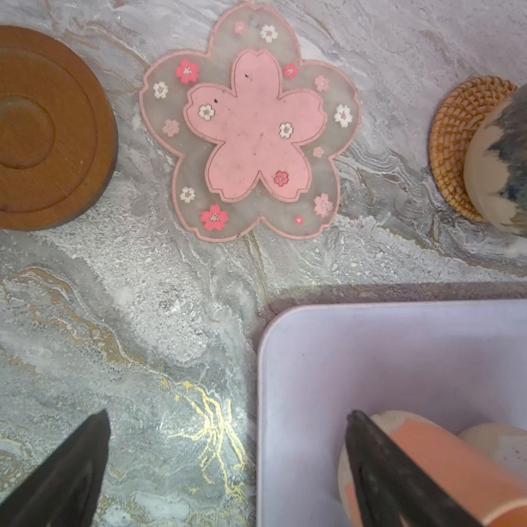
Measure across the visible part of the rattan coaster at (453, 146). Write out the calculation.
Real size ≈ 9.9 cm
Edges: (450, 205), (482, 76)
Size in the image = √((482 - 450)² + (205 - 76)²) = 133 px
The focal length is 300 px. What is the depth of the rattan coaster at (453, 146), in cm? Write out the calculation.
Depth = focal length × real size / size in the image = 300 × 9.9 / 133 = 22.3 cm
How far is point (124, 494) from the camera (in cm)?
19.7
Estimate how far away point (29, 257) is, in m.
0.183
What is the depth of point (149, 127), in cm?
19.1
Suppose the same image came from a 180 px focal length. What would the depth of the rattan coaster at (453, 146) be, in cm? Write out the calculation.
Depth = focal length × real size / size in the image = 180 × 9.9 / 133 = 13.4 cm
